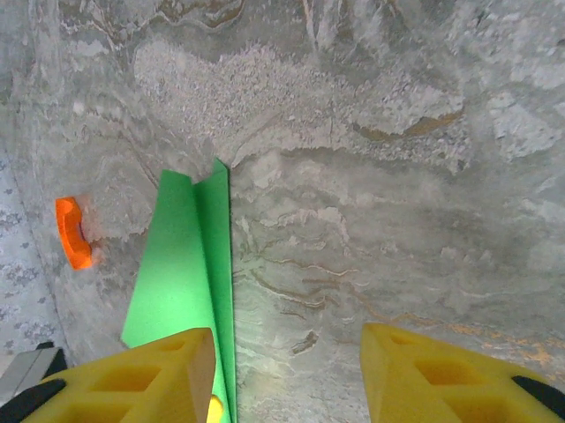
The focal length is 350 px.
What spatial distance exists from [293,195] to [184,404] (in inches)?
4.30

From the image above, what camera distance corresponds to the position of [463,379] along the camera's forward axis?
6.9cm

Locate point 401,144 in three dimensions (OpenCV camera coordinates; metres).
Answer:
(0.042, -0.024, 0.123)

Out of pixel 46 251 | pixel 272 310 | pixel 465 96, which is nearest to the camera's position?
pixel 465 96

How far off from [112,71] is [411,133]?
0.829 feet

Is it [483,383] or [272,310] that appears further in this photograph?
[272,310]

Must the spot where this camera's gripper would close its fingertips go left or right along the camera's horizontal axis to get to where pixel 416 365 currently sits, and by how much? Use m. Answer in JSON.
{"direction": "right", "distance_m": 0.026}

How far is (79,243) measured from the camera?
1.356 feet

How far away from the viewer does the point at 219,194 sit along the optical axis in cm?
20.1

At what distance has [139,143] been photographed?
267mm

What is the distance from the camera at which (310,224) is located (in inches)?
6.34

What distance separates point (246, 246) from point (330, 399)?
0.09 m

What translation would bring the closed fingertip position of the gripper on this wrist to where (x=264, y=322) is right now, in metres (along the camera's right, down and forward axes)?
(-0.012, 0.029, 0.107)

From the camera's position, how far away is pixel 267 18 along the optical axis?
15.4 centimetres

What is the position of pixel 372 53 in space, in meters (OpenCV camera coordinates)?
(0.032, -0.057, 0.123)

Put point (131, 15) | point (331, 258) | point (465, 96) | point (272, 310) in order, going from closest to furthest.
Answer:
point (465, 96) < point (331, 258) < point (272, 310) < point (131, 15)

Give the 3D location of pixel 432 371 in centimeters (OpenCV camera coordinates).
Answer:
(3.1, 3.3, 7.2)

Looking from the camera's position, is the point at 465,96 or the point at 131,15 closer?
the point at 465,96

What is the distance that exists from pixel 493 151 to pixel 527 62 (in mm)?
25

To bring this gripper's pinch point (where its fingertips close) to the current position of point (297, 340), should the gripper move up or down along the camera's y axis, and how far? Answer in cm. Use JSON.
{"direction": "down", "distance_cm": 3.4}

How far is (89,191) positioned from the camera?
14.71 inches

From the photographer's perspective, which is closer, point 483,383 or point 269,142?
point 483,383

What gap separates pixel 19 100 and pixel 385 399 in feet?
2.10

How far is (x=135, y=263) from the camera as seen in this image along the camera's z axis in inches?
12.68

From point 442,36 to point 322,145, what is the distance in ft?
0.19

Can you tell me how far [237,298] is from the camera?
0.707 feet

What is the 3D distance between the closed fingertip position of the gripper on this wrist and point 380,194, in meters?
0.07
